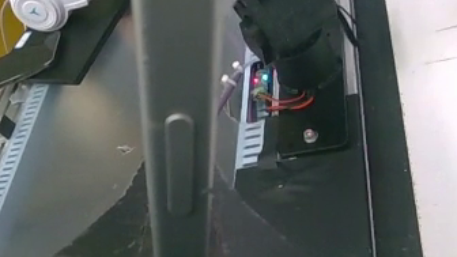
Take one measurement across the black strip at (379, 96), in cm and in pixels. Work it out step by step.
Actual size ≈ 3.4 cm
Endpoints: (363, 98), (399, 95)
Size in the image = √((399 − 363)² + (98 − 95)²) = 36 px
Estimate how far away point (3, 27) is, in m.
2.39
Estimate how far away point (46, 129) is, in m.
0.75
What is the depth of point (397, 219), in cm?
43.1
